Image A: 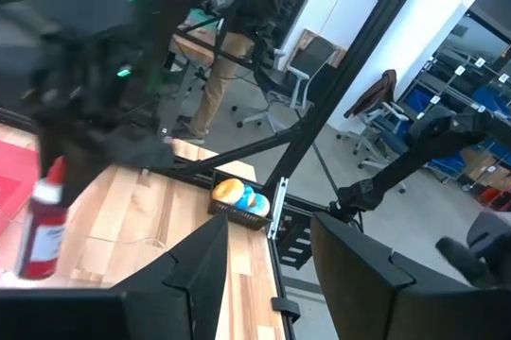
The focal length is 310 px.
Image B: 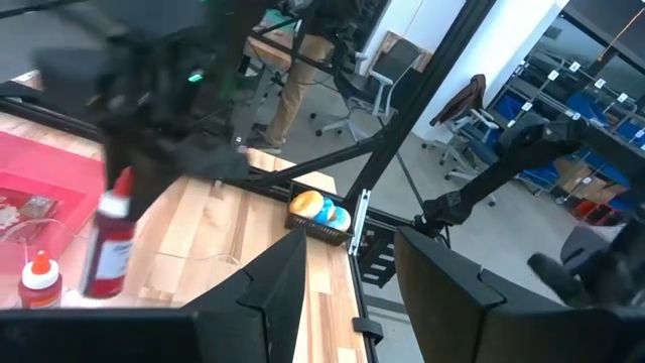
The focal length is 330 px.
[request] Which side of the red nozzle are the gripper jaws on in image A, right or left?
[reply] Right.
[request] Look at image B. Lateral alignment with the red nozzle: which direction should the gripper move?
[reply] Left.
